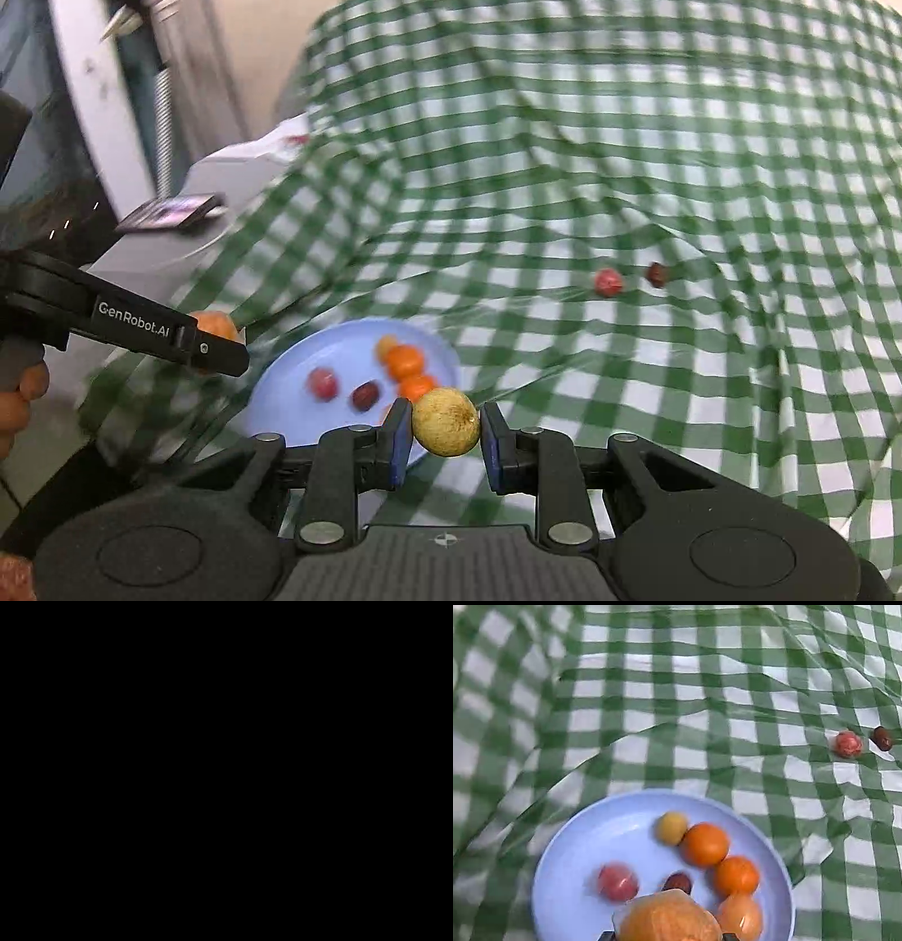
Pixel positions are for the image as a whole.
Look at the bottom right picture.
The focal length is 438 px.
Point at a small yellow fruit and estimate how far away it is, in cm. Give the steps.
Location: (671, 827)
Edges: (662, 843), (679, 812)
Apparent size = sqrt((679 - 662)^2 + (843 - 812)^2) = 35 px
True size: about 2.9 cm
Distance = focal length * true size / apparent size = 438 * 2.9 / 35 = 36.3 cm
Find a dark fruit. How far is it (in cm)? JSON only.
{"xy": [883, 737], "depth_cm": 48.8}
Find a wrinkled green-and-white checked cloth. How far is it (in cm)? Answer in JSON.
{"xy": [861, 623], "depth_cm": 54.3}
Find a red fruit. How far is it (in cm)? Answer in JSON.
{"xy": [847, 745], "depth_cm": 46.7}
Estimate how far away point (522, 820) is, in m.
0.355
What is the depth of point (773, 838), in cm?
39.2
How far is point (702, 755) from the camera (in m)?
0.444
